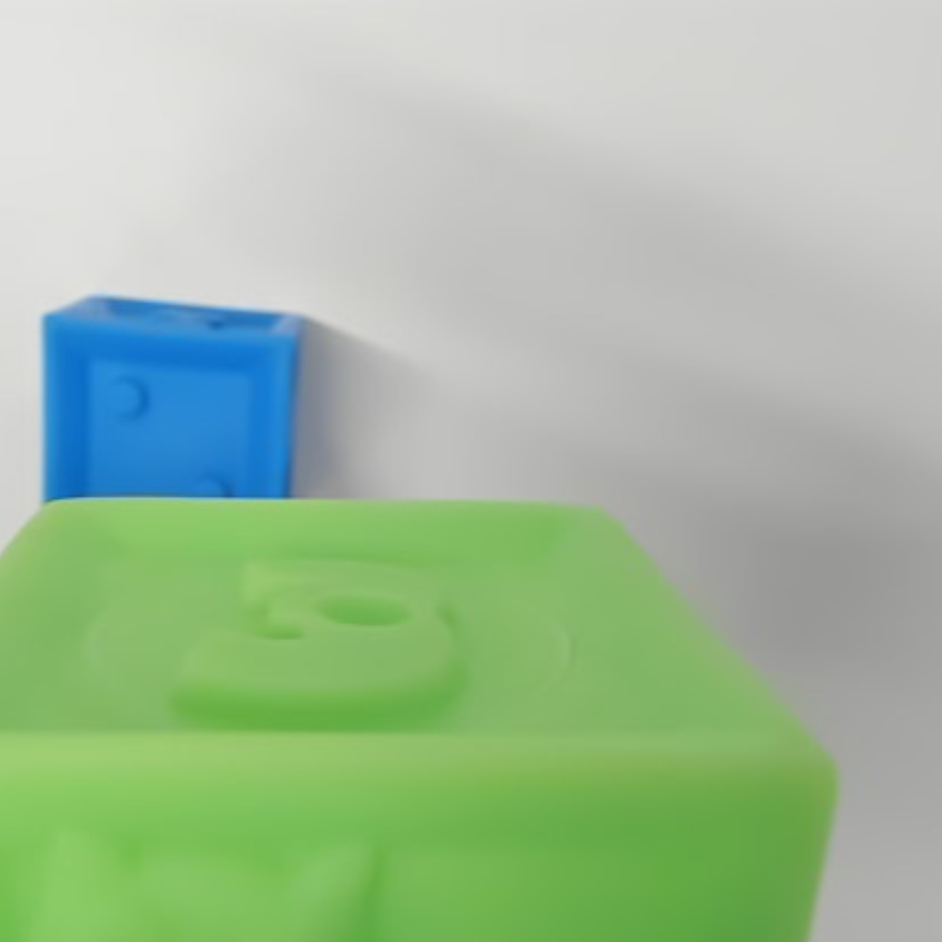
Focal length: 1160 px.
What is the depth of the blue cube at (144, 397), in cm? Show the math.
Actual span ≈ 5.3 cm
Edges: (46, 397), (292, 397)
Apparent span = 292 - 46 = 246 px
Distance from the camera = focal length × actual span / apparent span = 1160 × 5.3 / 246 = 25.0 cm
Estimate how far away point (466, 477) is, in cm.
30.5
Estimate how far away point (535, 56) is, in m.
0.276
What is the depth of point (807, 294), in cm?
29.1
